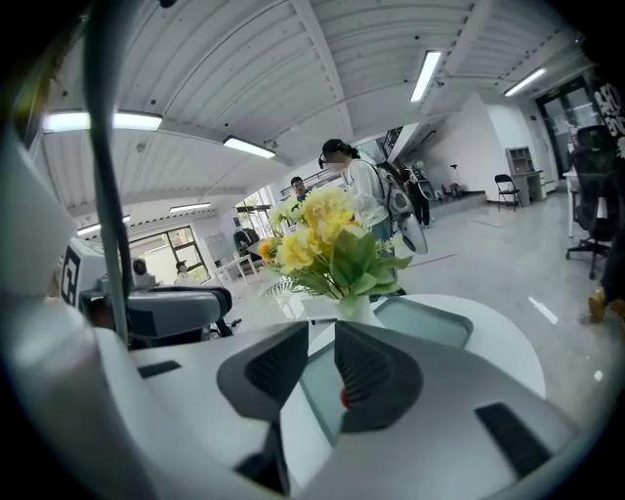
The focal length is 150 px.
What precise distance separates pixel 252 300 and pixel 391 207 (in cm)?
273.2

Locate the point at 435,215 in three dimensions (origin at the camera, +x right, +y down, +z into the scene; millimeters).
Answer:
(3190, -932, 3339)

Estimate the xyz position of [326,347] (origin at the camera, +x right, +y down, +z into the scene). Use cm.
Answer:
(2.2, 23.8, 32.1)

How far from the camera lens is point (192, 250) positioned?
4.591 m

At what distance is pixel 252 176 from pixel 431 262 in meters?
4.755

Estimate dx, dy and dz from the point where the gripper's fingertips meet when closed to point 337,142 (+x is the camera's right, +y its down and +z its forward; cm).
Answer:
(16.1, -88.9, 88.8)

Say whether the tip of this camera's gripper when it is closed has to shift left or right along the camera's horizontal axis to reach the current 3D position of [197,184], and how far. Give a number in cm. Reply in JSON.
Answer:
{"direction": "left", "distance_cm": 296.4}

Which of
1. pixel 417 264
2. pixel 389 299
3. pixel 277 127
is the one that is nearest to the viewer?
pixel 389 299

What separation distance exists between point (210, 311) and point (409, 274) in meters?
1.951

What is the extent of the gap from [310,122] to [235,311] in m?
3.933

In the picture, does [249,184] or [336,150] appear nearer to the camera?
[336,150]

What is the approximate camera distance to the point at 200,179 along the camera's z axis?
276.3 centimetres

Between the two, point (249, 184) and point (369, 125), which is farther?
point (249, 184)

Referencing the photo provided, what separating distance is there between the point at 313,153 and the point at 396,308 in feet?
14.339

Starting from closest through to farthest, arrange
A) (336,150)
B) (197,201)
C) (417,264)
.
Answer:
(336,150) < (417,264) < (197,201)

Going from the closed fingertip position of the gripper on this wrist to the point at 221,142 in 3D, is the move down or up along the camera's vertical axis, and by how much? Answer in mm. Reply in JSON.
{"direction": "up", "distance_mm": 1767}

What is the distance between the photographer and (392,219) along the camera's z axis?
1.073 meters

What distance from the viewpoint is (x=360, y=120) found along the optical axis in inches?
108.28

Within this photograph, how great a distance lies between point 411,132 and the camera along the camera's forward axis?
11.445 ft

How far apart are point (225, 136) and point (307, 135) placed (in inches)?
70.24

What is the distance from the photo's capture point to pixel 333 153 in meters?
1.020

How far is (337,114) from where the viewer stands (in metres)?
2.357

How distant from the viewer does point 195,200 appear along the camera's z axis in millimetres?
3471

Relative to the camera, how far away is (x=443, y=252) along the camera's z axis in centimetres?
169.9

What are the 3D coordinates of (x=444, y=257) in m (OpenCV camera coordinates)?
(1.671, 0.102, 1.586)

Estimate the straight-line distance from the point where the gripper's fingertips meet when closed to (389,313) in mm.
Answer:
353

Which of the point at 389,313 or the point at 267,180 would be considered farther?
the point at 267,180
